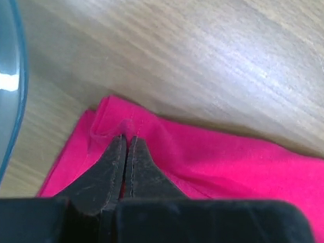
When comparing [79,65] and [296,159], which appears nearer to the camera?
[79,65]

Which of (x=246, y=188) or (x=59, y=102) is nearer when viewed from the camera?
(x=59, y=102)

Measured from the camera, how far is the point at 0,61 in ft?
0.333

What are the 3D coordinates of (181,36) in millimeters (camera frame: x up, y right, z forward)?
(50, 11, 180)

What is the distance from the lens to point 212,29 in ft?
0.594

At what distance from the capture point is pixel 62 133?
190 millimetres

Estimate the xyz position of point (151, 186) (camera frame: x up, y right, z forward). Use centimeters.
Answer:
(-1.8, -0.3, 8.7)

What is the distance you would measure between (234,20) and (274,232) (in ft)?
0.548

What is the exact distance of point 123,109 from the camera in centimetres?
18.6

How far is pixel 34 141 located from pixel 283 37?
0.167 m

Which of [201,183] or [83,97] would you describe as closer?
[83,97]

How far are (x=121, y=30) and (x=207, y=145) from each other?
90 millimetres

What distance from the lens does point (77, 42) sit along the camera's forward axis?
0.173 meters

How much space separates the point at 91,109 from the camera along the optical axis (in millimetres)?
187

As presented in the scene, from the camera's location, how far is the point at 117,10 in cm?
17.0

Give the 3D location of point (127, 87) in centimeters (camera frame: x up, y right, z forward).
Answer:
(2.1, -2.1, 18.6)

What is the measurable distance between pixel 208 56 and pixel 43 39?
9.8 cm

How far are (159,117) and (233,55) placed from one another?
5.9cm

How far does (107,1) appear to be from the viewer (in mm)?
168

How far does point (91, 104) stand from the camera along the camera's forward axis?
0.612 feet

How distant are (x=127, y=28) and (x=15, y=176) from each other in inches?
4.71

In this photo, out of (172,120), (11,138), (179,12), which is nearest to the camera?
(11,138)

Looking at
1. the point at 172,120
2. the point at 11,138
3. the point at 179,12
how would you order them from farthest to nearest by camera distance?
the point at 172,120 > the point at 179,12 > the point at 11,138
